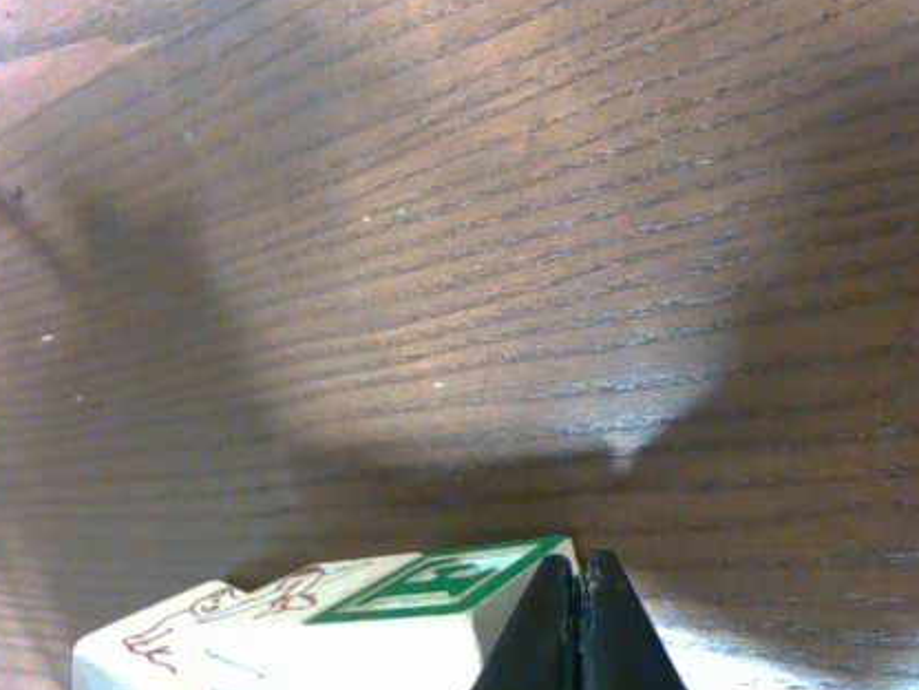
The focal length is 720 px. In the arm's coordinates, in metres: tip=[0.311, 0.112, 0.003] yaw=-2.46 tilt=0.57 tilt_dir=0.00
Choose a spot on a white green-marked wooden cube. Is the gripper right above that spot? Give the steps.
White green-marked wooden cube: at (418, 589)
Spot straight below the gripper: (607, 577)
Gap right in the image ~ -0.021 m
Gap up in the image ~ 0.001 m
Image right, in the arm's axes = (cos(yaw), sin(yaw)) = (cos(-2.46), sin(-2.46)) = (-0.777, -0.630)
Image up, in the arm's axes = (-sin(yaw), cos(yaw)) = (0.630, -0.777)
Move = gap right * image right + gap up * image up = -0.021 * (-0.777, -0.630) + 0.001 * (0.630, -0.777) = (0.017, 0.012) m
Goal = tip + move = (0.311, 0.112) + (0.017, 0.012) = (0.328, 0.124) m
Length of the move = sqrt(0.017**2 + 0.012**2) = 0.021 m
Lined up (within 0.02 m)? 0.021 >= 0.02, so no
